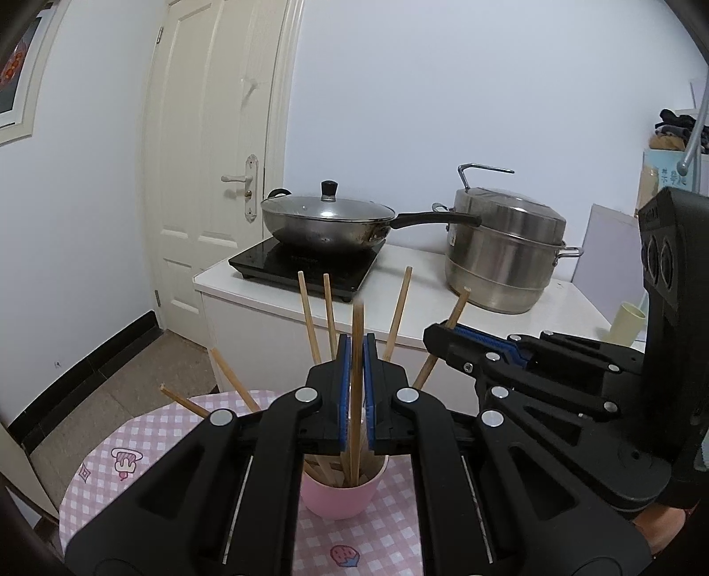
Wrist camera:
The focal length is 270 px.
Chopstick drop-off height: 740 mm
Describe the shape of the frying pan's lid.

Round and slightly domed.

Distance of the pink cup at (341, 496) from the lens? (Unit: cm)

16.5 cm

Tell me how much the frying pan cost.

Can't tell from the photo.

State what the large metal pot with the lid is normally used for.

It is normally used for cooking or steaming food.

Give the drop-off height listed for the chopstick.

The listed chopstick drop-off height is 740 mm.

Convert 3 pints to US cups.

Three US pints equal 6 US cups.

The point at (589, 214) and the point at (571, 344): which one is nearer to the camera?

the point at (571, 344)

